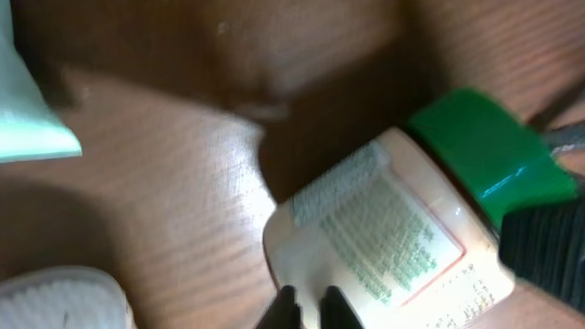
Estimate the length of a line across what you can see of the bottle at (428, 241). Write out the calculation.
Real span ≈ 6.0 cm
Opposite edges: (365, 146), (477, 314)
Apparent span = √((477 - 365)² + (314 - 146)²) = 202 px
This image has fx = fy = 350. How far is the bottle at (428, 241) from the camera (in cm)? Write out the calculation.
Distance = focal length × real span / apparent span = 350 × 6.0 / 202 = 10.4 cm
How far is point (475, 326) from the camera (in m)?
0.22
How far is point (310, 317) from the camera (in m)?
0.10
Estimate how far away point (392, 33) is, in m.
0.13
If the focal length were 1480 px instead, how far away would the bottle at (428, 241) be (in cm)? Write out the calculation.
Distance = focal length × real span / apparent span = 1480 × 6.0 / 202 = 44.0 cm
